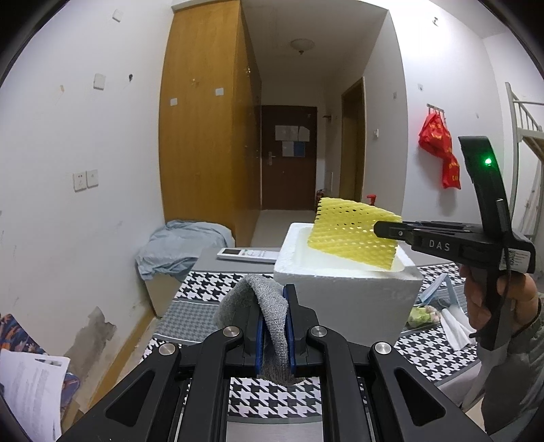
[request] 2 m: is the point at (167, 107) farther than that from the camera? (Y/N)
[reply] N.
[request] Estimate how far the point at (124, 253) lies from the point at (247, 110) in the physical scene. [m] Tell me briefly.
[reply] Looks like 1.8 m.
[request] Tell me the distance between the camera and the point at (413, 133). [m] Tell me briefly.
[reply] Close to 1.1 m.
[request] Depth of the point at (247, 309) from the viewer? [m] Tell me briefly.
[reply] 0.1 m or so.
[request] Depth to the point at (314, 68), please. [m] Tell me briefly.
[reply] Around 2.5 m.
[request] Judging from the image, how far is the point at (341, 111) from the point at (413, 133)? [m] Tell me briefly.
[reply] 1.7 m or so.
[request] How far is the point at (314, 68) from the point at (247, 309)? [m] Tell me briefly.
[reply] Roughly 3.7 m.
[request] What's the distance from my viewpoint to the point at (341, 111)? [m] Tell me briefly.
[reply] Looks like 2.5 m.
